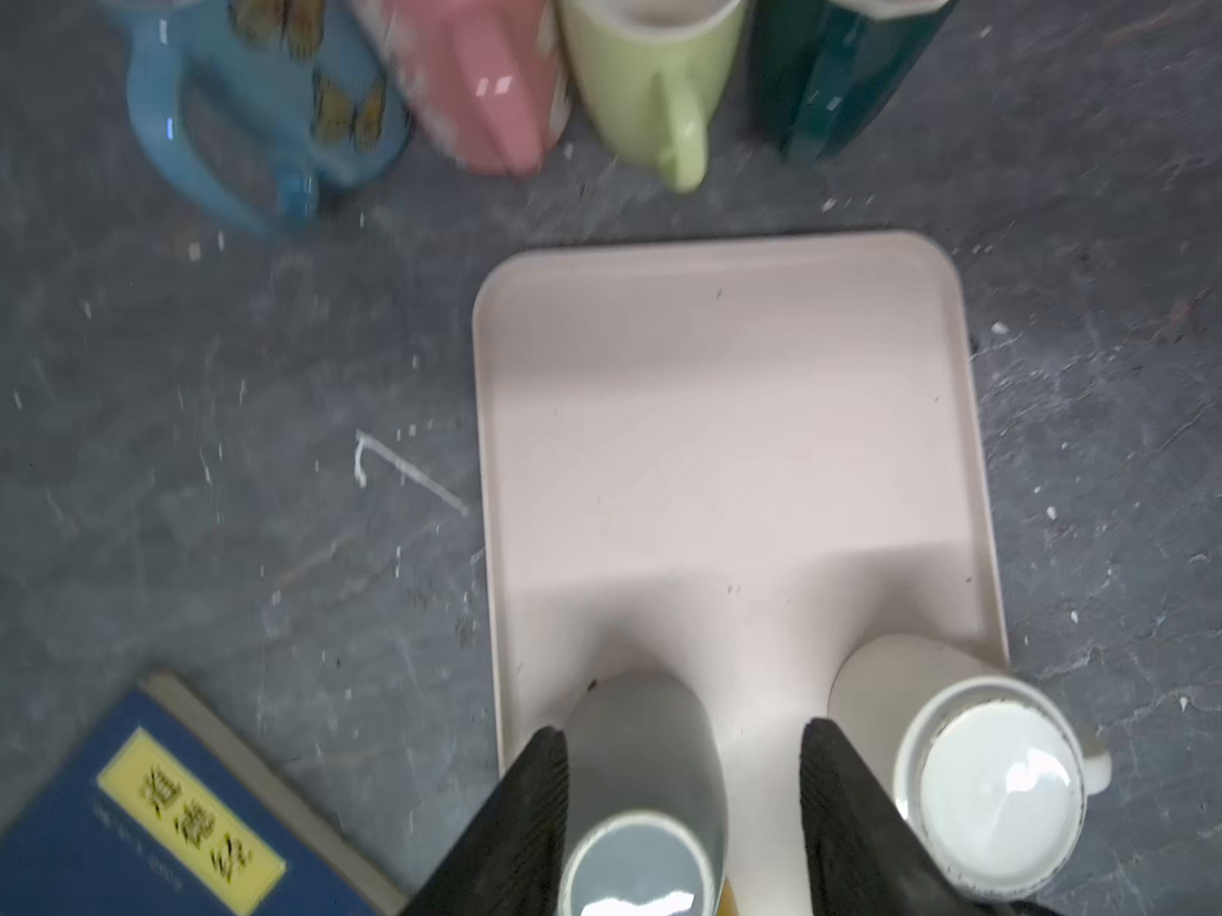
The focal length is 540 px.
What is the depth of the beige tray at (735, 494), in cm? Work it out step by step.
Actual size ≈ 27.7 cm
Opposite edges: (492, 616), (997, 585)
Size in the image = sqrt((997 - 492)^2 + (616 - 585)^2) = 506 px
Depth = focal length * actual size / size in the image = 540 * 27.7 / 506 = 29.6 cm
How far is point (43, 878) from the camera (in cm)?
24.3
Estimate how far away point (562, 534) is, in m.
0.286
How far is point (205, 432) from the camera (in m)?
0.278
